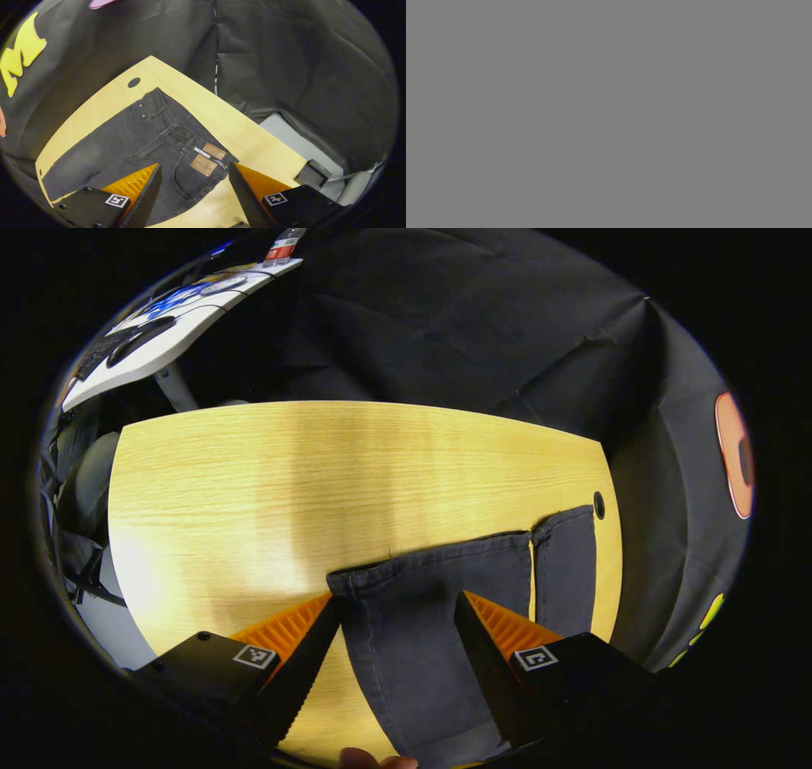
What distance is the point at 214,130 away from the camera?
25.1 centimetres

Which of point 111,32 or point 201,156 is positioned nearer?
point 201,156

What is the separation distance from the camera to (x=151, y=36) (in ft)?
1.506

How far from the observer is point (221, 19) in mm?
564

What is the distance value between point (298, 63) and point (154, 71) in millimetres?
772

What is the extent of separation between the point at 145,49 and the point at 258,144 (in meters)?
0.568

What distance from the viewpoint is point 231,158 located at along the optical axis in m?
0.204

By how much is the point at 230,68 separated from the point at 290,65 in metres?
0.393

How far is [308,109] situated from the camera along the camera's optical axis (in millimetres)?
771

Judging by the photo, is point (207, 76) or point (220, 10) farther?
point (207, 76)

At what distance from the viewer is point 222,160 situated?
0.205m

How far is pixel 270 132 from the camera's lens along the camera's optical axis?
1.017 meters

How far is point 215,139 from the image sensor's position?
0.238 m

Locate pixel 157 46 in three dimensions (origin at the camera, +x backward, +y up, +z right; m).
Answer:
(-0.509, 0.338, -0.198)

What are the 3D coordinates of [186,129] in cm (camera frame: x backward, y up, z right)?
(-25.6, -3.4, -3.1)

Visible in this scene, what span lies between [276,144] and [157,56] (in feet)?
1.940

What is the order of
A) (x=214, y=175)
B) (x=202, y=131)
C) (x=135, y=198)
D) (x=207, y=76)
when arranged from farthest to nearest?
1. (x=207, y=76)
2. (x=202, y=131)
3. (x=214, y=175)
4. (x=135, y=198)

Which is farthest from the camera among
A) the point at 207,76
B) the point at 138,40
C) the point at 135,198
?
the point at 207,76

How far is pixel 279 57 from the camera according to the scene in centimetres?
64.2

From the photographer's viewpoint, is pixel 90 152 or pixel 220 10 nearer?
pixel 90 152

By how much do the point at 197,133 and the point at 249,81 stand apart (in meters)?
0.778

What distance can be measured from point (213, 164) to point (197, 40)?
0.657 metres

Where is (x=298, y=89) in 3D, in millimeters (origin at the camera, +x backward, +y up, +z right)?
(-742, 180, 650)
